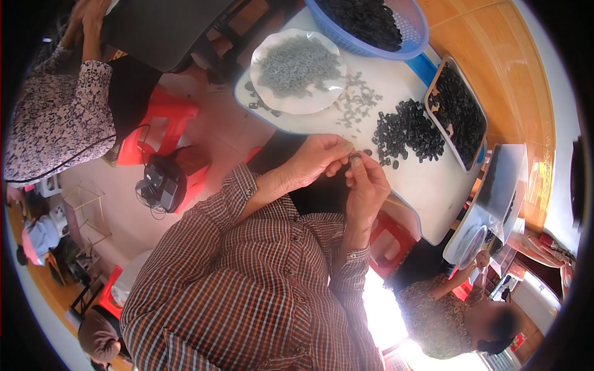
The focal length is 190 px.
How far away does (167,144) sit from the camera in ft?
2.542

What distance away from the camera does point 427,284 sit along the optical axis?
64.8cm

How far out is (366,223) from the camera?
317mm

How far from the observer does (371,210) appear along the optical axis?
30.7 cm

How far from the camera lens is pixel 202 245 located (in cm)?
26.6

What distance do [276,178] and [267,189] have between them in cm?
2.7

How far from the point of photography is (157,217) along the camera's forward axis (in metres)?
0.675

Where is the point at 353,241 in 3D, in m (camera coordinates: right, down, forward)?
(0.113, 0.109, 0.343)

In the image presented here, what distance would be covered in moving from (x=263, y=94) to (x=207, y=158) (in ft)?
2.660

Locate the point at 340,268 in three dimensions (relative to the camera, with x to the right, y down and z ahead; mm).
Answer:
(99, 183, 375)

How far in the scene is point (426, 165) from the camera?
1.433 ft

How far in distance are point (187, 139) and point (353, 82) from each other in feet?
3.181

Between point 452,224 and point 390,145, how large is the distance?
46.8cm

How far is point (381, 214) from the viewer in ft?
3.776

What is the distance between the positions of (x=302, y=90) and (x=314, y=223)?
0.954 ft

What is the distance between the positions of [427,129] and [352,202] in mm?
310

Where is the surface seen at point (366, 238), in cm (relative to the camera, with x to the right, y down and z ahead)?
(13.7, 10.4, 33.8)

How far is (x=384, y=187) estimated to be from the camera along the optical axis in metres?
0.312
